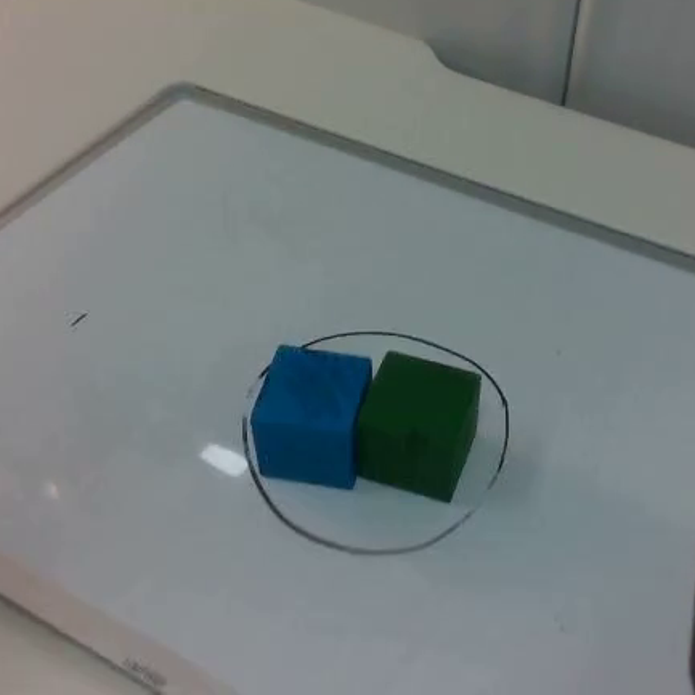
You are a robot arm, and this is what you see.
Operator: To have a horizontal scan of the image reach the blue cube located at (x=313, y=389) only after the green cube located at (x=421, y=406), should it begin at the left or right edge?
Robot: Right.
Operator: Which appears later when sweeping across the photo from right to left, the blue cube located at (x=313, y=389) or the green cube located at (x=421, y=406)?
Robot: The blue cube.
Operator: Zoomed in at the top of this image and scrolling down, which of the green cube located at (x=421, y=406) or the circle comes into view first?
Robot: The green cube.
